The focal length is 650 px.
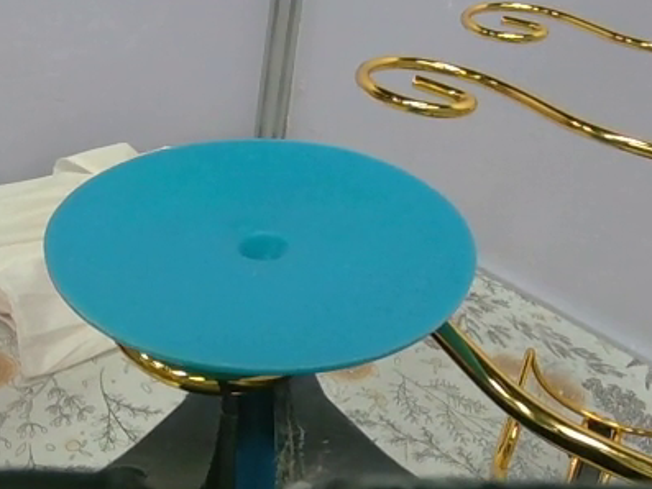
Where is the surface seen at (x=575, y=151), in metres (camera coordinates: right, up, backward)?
(0.229, 0.085, -0.620)

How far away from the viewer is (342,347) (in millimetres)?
90

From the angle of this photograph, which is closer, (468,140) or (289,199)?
(289,199)

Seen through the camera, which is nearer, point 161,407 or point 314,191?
point 314,191

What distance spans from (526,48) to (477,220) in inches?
7.08

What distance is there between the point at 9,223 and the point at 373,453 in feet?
1.752

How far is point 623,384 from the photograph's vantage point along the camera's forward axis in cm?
54.8

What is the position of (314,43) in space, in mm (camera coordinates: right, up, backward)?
(-16, 252, -822)

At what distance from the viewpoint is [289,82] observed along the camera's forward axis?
86.5 cm

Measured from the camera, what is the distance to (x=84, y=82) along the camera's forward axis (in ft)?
2.260

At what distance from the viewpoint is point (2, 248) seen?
495mm

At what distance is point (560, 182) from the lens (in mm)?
637

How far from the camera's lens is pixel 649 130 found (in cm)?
57.1

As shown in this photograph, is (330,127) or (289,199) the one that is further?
(330,127)

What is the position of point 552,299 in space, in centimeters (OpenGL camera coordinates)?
(22.5, -5.6, -66.4)

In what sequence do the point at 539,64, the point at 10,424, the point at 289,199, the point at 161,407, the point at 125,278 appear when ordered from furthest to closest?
the point at 539,64, the point at 161,407, the point at 10,424, the point at 289,199, the point at 125,278

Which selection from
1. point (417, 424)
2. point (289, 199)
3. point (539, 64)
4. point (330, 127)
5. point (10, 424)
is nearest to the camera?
point (289, 199)

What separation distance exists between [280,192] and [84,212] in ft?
0.120

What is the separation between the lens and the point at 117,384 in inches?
17.10

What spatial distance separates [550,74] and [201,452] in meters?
0.611

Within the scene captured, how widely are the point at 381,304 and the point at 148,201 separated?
5.0 centimetres

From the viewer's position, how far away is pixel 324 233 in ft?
0.372

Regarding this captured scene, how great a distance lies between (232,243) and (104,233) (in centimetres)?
2.2
